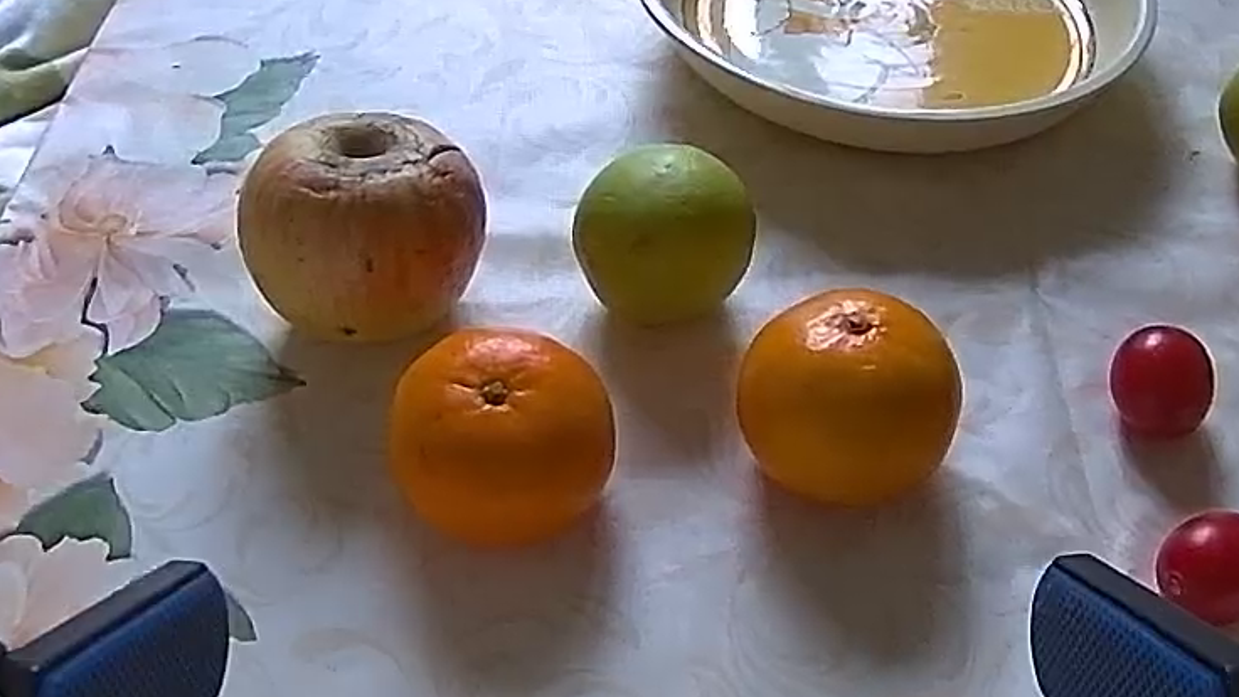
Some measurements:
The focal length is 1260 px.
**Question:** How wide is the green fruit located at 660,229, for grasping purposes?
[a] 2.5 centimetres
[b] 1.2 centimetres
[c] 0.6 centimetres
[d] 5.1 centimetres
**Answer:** d

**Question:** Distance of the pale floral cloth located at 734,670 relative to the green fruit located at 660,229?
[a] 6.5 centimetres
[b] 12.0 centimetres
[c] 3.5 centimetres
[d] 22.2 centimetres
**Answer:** b

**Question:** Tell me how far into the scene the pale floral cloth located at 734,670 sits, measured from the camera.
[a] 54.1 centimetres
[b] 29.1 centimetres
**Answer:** b

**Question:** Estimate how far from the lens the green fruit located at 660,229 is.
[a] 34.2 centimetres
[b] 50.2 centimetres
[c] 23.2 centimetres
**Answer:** a

